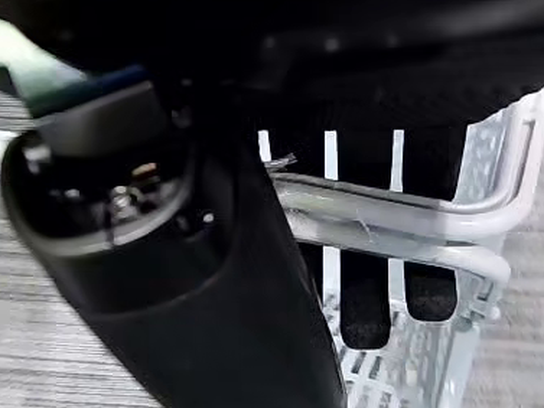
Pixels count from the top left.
* **distance from camera to the point at [95, 129]:** 2.1 in
* **direct distance the point at [18, 315]–the point at [305, 330]:** 25.9 in
* **range to the point at [18, 315]:** 24.0 in
